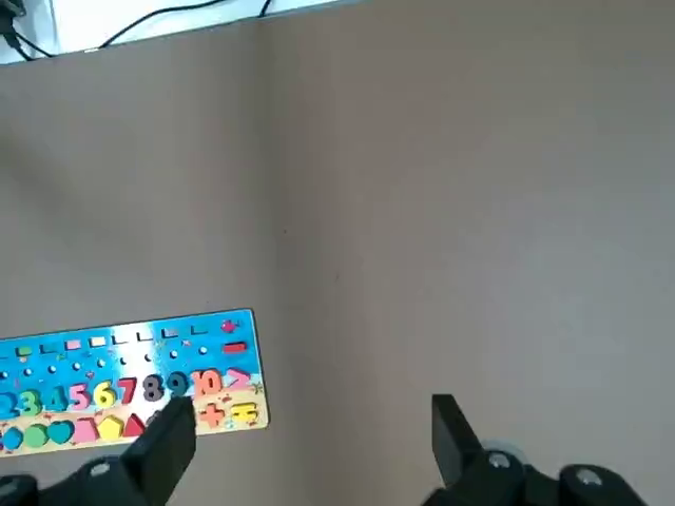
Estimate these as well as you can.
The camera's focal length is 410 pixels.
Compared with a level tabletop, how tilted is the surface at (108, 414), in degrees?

1

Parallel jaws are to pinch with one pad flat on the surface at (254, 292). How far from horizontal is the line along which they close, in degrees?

90

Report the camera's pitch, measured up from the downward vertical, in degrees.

4

